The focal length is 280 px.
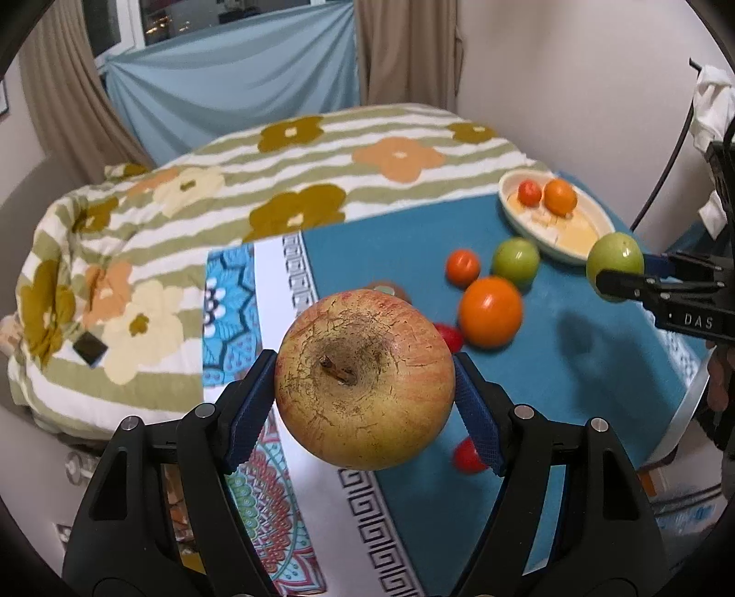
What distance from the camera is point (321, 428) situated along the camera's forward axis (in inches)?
3.24

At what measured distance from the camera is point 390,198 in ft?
2.298

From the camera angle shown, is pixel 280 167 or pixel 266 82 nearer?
pixel 280 167

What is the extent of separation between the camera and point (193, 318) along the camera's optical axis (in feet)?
1.608

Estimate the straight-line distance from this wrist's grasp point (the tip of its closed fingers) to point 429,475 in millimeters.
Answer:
129

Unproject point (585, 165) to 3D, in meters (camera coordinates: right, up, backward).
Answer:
(0.802, 0.425, -0.739)

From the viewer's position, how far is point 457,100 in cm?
126.6

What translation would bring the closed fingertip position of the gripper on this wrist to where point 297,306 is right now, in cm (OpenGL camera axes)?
(-6.8, 1.0, -14.5)

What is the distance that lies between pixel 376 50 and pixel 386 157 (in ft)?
2.471

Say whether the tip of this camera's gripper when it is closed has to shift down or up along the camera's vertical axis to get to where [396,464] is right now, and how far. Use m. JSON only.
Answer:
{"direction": "down", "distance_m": 0.031}

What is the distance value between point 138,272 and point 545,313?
2.852 ft

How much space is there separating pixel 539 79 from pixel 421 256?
1.078 metres

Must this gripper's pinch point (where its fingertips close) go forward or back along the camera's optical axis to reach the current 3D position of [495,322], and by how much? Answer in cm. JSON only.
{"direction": "forward", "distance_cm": 7.9}

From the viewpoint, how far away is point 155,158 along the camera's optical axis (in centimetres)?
110.0

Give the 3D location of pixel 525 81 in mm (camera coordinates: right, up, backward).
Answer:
(659, 823, -809)

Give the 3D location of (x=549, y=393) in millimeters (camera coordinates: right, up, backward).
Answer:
(167, -102, -204)

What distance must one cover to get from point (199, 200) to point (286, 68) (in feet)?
2.962

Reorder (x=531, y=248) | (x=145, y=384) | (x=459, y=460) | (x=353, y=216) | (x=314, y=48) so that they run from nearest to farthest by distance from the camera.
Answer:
(x=459, y=460)
(x=531, y=248)
(x=145, y=384)
(x=353, y=216)
(x=314, y=48)

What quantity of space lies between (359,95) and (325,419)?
1.604m

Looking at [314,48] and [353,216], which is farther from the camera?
[314,48]

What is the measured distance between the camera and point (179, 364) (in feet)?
1.370

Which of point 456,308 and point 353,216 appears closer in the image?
point 456,308

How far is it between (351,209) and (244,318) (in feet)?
1.494

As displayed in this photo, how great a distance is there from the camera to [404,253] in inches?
12.58

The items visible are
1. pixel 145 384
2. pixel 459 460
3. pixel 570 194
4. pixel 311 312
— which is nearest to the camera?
pixel 311 312

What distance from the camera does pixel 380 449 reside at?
0.264 ft

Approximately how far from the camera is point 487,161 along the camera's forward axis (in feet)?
2.624
